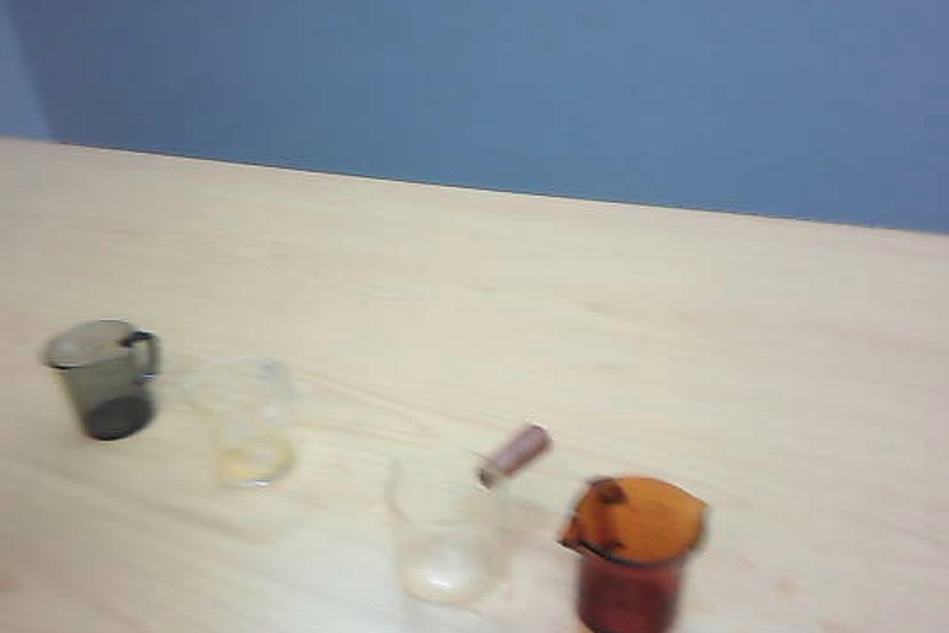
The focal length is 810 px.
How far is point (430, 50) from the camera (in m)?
1.632
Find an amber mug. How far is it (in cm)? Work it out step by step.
Location: (635, 528)
Edges: (563, 534), (680, 575)
Size in pixels = sqrt((680 - 563)^2 + (575 - 534)^2) = 124 px
Actual size: about 5.3 cm
Depth = focal length * actual size / size in pixels = 810 * 5.3 / 124 = 34.6 cm
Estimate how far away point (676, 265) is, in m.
0.667
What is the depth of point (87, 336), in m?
0.545
